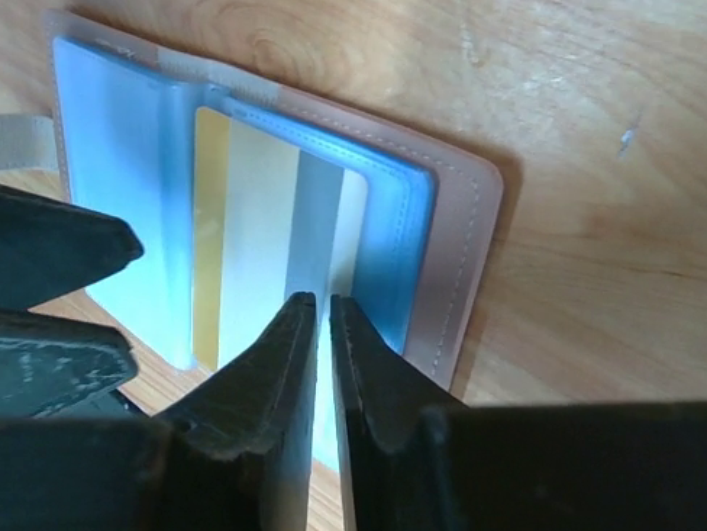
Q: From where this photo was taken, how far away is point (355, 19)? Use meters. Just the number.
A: 0.129
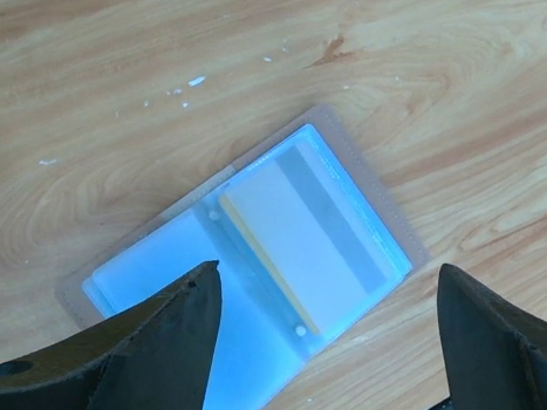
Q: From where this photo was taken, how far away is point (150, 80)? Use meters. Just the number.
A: 0.256
